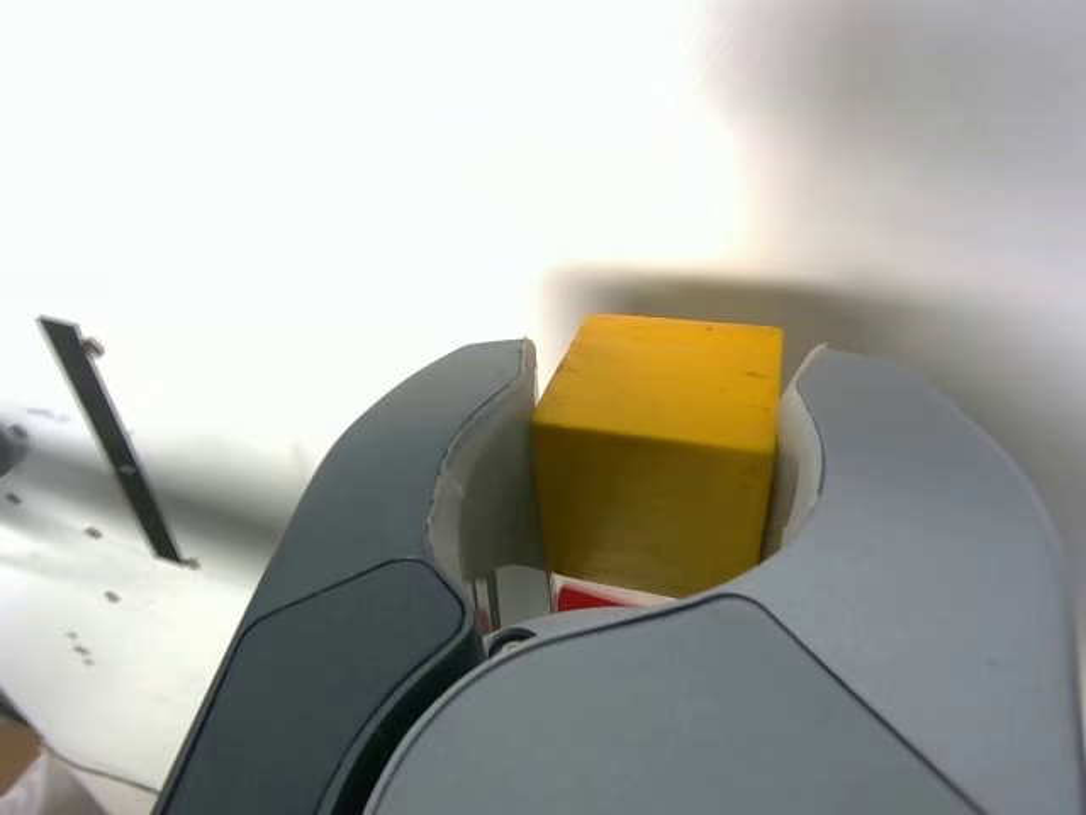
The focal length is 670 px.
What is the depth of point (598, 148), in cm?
16.2
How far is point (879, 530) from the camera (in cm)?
6.8
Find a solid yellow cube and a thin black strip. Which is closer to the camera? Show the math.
Solid yellow cube: pixel (654, 423), depth ≈ 10.6 cm
Thin black strip: pixel (61, 335), depth ≈ 26.8 cm
Depths: 10.6 < 26.8
Answer: solid yellow cube
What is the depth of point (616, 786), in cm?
4.9
